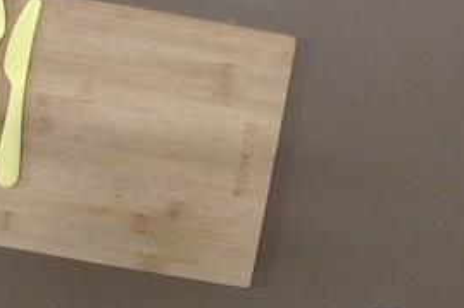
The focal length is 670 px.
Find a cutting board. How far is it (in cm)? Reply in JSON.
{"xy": [152, 109], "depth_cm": 60.4}
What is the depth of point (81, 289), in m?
0.632
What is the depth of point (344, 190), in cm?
62.3
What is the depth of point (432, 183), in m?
0.623
